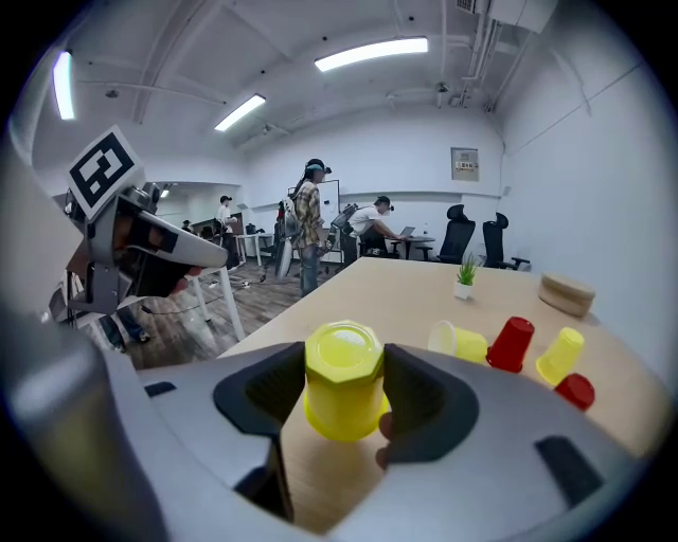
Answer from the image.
What's the depth of point column 315, row 258 in this frame?
1.62 metres.
How far away from the viewer does the cup seen at column 343, row 381 sit?
0.07 metres.
Kindly provide the distance between point column 269, row 209 and the cup seen at column 343, row 381.
4.39 metres.
When you look at this picture and think about how far things are from the camera, which would you say is nearer, point column 354, row 122 or point column 256, row 149?
Point column 354, row 122.
Report the depth value at point column 269, row 209.
3.71 metres.
Say how far point column 469, row 246 is from point column 239, row 220.
5.62 metres.
Need depth of point column 245, row 173 from the camera.
3.60 metres.
Point column 239, row 220 or point column 469, row 246, which one's closer?
Point column 469, row 246.
